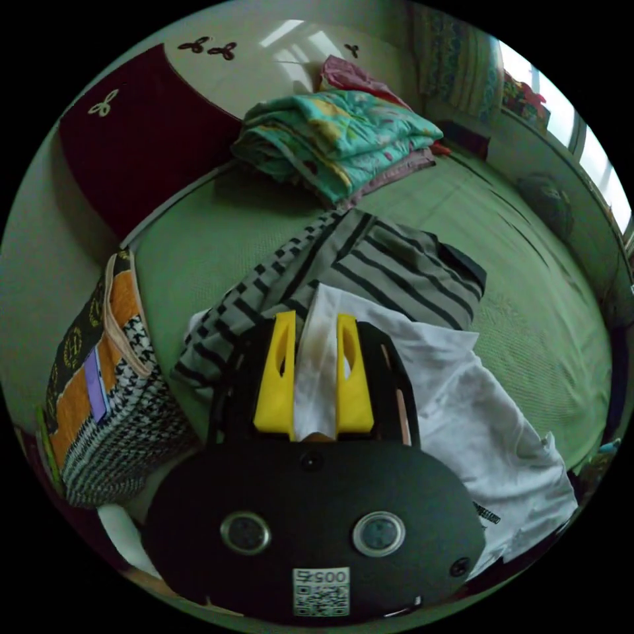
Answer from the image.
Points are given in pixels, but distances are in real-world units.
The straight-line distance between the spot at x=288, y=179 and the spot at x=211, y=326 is 322 mm.
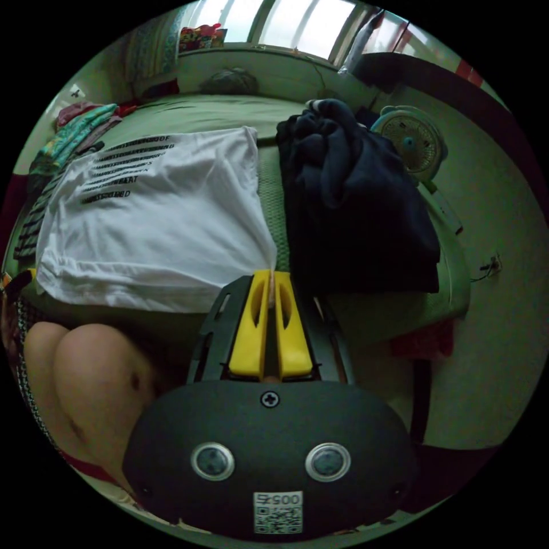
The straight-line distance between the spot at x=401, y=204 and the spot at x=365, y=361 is 813 mm.
